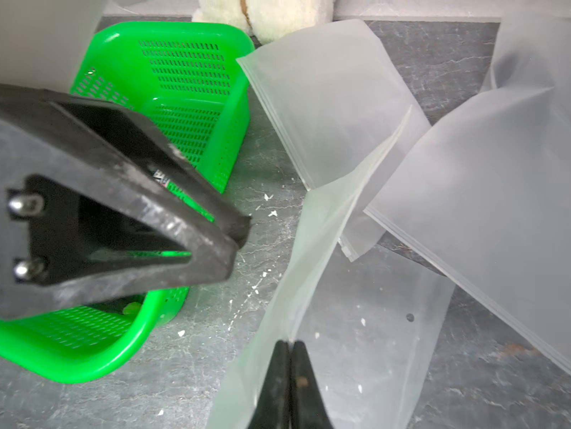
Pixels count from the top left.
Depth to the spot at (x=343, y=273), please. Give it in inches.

10.6 in

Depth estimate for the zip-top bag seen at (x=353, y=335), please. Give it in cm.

24.8 cm

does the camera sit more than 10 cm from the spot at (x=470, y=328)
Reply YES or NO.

YES

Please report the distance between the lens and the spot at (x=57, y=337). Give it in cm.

21.8 cm

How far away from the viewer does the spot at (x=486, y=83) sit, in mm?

307 mm

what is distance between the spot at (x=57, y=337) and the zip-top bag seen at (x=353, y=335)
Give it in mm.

274 mm

